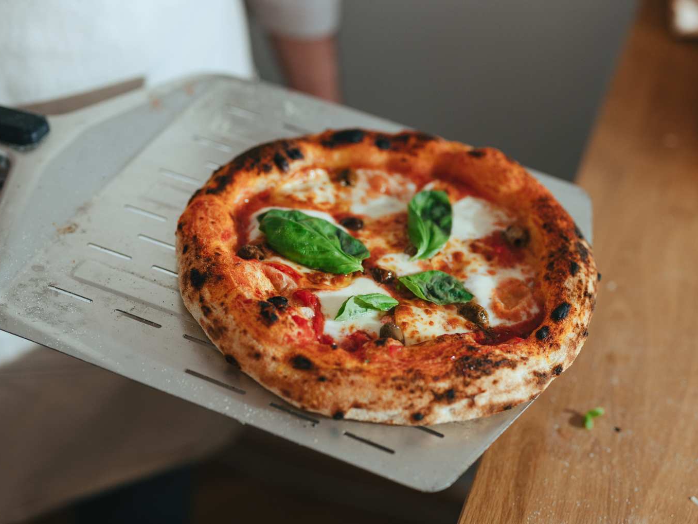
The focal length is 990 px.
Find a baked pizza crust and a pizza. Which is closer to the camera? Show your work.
Baked pizza crust: at (406, 370), depth ≈ 61.9 cm
Pizza: at (387, 277), depth ≈ 68.7 cm
Compare the depths: 61.9 < 68.7
Closer: baked pizza crust
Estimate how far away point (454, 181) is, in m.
0.781
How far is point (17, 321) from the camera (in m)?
0.647
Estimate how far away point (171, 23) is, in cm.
87.3
